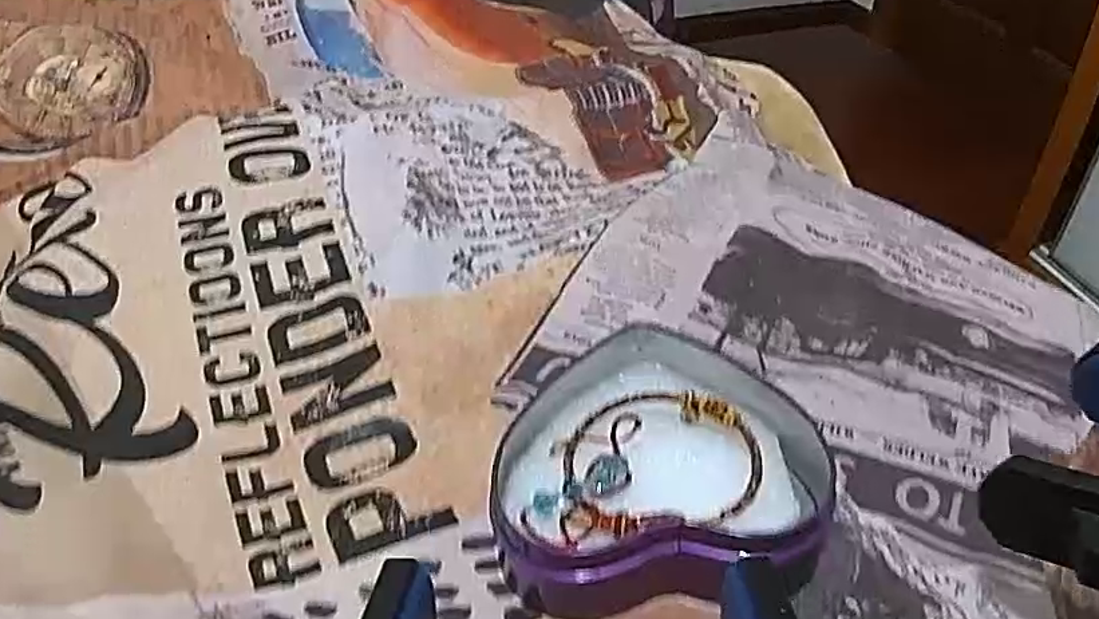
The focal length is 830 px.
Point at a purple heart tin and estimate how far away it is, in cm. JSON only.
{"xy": [672, 554], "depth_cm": 22.2}
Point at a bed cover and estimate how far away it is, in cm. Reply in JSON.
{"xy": [159, 318], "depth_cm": 31.0}
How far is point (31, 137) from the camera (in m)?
0.44
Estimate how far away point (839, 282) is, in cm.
34.8
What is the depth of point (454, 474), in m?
0.28
